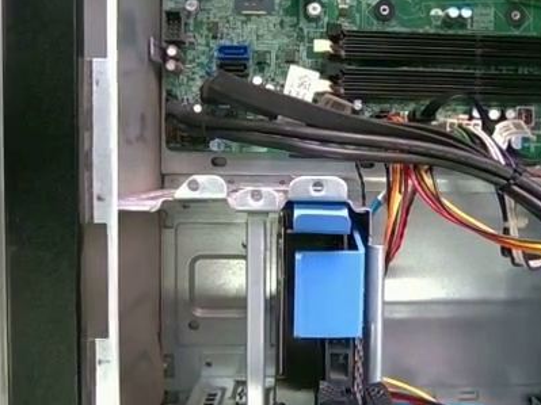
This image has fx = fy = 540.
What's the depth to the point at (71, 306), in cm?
Somewhere near 14.6 cm.
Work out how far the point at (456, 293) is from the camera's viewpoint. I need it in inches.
Estimated at 12.5 in.
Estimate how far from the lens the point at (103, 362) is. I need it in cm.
It's roughly 15.3 cm from the lens.
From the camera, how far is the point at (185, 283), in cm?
I'd estimate 32.0 cm.
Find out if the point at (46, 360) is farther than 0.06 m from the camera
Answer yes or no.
yes
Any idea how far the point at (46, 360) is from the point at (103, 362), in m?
roughly 0.015 m
